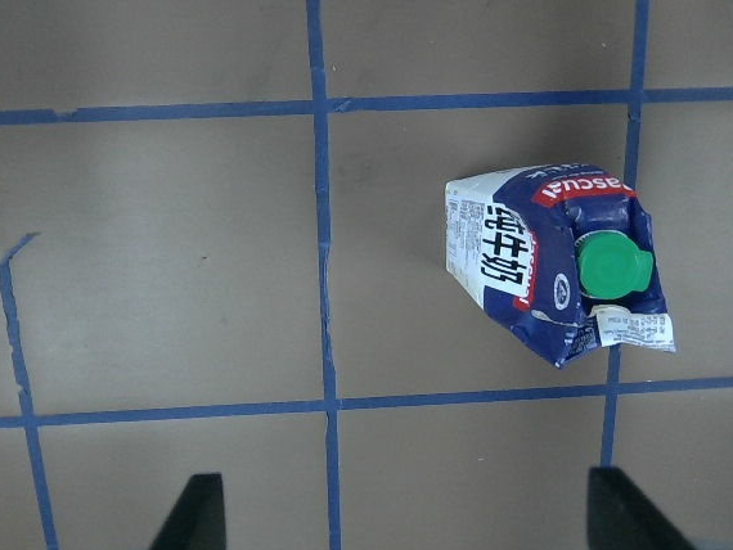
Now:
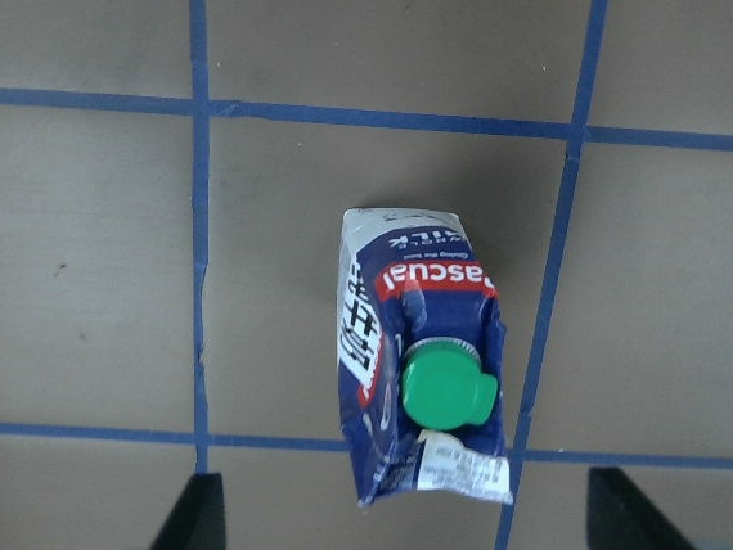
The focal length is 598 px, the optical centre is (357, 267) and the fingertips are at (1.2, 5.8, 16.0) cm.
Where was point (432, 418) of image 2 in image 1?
[605, 290]
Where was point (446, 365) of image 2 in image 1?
[612, 246]
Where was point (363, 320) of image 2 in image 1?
[509, 246]
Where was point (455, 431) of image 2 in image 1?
[622, 300]
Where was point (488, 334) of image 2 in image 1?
[635, 224]
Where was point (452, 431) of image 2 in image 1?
[620, 300]
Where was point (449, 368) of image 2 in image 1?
[614, 249]
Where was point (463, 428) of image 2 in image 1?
[628, 297]
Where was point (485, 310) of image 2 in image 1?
[629, 207]
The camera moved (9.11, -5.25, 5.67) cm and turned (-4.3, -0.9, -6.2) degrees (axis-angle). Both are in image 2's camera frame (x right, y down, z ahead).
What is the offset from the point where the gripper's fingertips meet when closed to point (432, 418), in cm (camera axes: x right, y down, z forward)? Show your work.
Same point in image 1: (605, 290)
Lens distortion: small
Without the rotation = (605, 290) rotated by (4.3, 0.9, 6.2) degrees = (614, 272)
Disparity in x = 614 - 432 = 182 px
Pixels from centre = 614 - 357 = 257 px
Depth = (focal length · move right - pixels from centre · move ahead) / disparity = (598 · 9.11 - 257 · 5.67) / 182 = (5447.78 - 1457.19) / 182 = 3990.59 / 182 = 21.9 cm
Right of the camera = (x - centre x) · depth / focal length = (432 - 357) · 21.9 / 598 = 2.7 cm
Down from the camera = (y - centre y) · depth / focal length = (418 - 267) · 21.9 / 598 = 5.5 cm
Offset = (right, down, depth) - fingertips = (2.7, 5.5, 21.9) - (1.2, 5.8, 16.0) = (1.5, -0.3, 5.9) cm
Between the fingers? no
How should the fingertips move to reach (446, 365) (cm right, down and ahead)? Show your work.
Same point in image 1: (612, 246)
Lens distortion: small
Without the rotation = (612, 246) rotated by (4.3, 0.9, 6.2) degrees = (627, 229)
Disparity in x = 627 - 446 = 181 px
Pixels from centre = 627 - 357 = 270 px
Depth = (focal length · move right - pixels from centre · move ahead) / disparity = (598 · 9.11 - 270 · 5.67) / 181 = (5447.78 - 1530.9) / 181 = 3916.88 / 181 = 21.6 cm
Right of the camera = (x - centre x) · depth / focal length = (446 - 357) · 21.6 / 598 = 3.2 cm
Down from the camera = (y - centre y) · depth / focal length = (365 - 267) · 21.6 / 598 = 3.5 cm
Offset = (right, down, depth) - fingertips = (3.2, 3.5, 21.6) - (1.2, 5.8, 16.0) = (2.0, -2.3, 5.6) cm
Between the fingers? no
